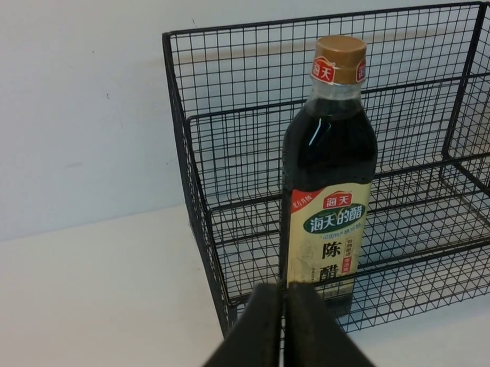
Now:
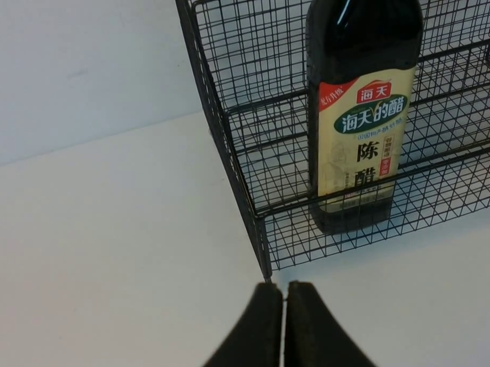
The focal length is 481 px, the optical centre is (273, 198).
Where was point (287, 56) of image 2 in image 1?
[265, 164]
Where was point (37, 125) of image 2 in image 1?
[29, 209]
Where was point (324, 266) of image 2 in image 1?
hidden
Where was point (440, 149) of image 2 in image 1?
[396, 253]
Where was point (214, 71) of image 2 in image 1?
[201, 173]
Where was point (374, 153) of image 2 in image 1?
[337, 252]
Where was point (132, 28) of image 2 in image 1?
[130, 130]
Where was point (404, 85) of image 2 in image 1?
[362, 196]
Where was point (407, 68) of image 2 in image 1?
[364, 183]
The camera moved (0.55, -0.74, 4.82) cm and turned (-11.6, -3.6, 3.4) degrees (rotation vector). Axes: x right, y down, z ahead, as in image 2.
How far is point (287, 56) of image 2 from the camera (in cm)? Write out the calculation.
In image 1: (265, 164)
Lens distortion: small
Corrected for the turn = (265, 164) rotated by (11.6, 3.6, -3.4) degrees = (291, 63)
Shift in y = 63 - 56 = 7 px, too small to triangulate
Estimated depth ≈ 55.3 cm
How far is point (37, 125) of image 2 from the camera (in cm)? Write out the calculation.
In image 1: (29, 209)
Lens distortion: small
Corrected for the turn = (29, 209) rotated by (11.6, 3.6, -3.4) degrees = (61, 125)
Shift in x = 61 - 37 = 24 px
Pixels from centre = 61 - 273 = -212 px
Depth = (focal length * move right - pixels from centre * move ahead) / shift = (481 * 0.55 - (-212) * 4.82) / 24 = (264.55 - (-1021.84)) / 24 = 1286.39 / 24 = 53.6 cm
